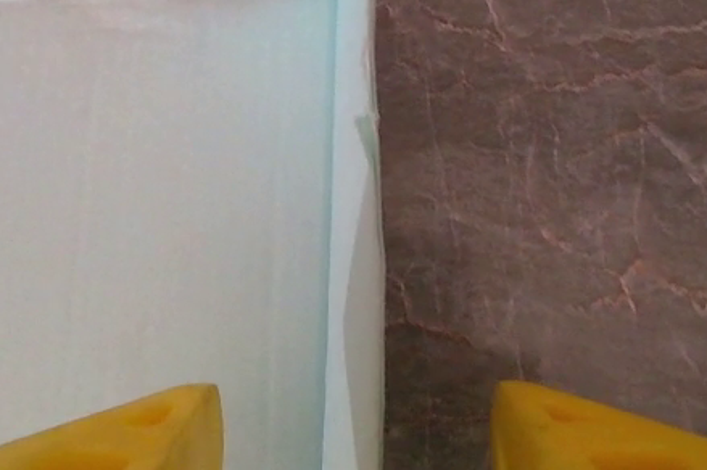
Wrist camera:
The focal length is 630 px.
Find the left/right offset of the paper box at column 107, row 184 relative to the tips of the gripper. Left: 5.2 centimeters.
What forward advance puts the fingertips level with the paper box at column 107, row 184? ~4.9 centimeters.
